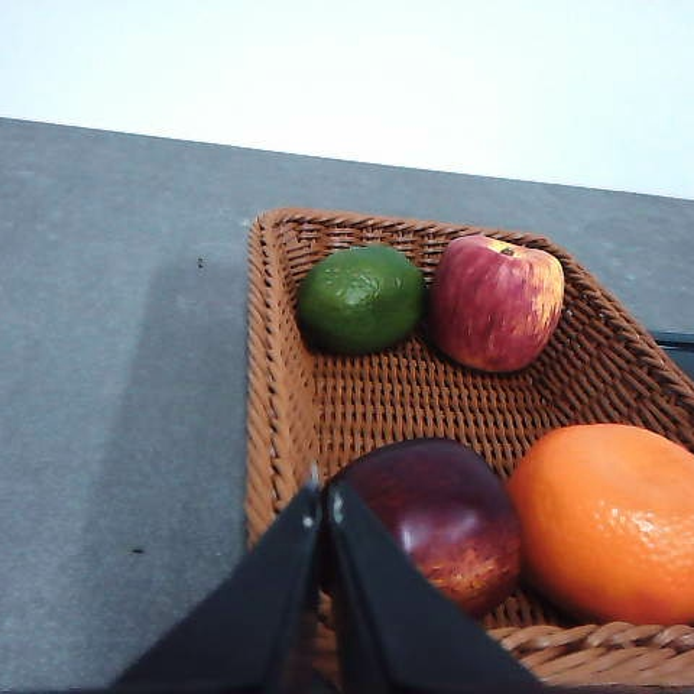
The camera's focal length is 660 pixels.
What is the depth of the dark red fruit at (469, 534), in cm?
20.4
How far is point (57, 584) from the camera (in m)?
0.235
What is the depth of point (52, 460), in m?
0.285
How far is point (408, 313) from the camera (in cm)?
35.5
